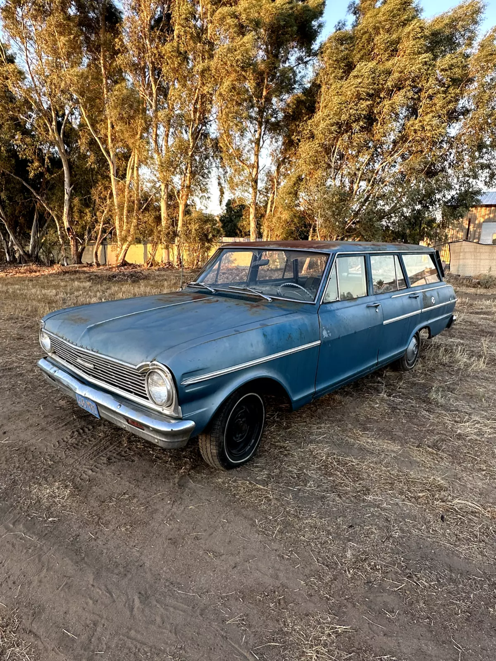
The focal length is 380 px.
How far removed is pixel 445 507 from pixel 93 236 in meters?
28.6

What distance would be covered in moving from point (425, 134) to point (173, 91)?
1049 centimetres

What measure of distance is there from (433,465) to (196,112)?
18.4 metres

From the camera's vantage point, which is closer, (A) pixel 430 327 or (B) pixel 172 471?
(B) pixel 172 471

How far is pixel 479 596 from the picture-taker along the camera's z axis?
6.31 ft

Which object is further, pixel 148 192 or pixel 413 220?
pixel 148 192

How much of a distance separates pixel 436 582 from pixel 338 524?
0.58 metres

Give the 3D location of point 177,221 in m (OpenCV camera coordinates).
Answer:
(-3.64, -5.65, 19.73)

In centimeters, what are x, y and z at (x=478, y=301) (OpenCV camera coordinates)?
(670, -83, 1109)

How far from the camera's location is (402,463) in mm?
3023

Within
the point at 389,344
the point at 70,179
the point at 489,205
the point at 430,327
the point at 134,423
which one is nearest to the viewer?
the point at 134,423

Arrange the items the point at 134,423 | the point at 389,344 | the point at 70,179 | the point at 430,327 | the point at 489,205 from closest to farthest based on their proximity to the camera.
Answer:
1. the point at 134,423
2. the point at 389,344
3. the point at 430,327
4. the point at 70,179
5. the point at 489,205

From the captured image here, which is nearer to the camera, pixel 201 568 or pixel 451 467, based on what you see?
pixel 201 568

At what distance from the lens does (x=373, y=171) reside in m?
16.4

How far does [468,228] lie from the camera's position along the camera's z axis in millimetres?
26578

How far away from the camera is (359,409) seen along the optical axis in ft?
13.1

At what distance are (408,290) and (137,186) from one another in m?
17.3

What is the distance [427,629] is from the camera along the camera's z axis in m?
1.75

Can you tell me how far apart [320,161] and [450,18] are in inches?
253

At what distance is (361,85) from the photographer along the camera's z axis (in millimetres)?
14242

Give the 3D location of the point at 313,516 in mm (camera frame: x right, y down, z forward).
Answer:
(418, 1185, 2436)

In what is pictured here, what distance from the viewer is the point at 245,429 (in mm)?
2881

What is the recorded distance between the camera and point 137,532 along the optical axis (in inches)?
88.8
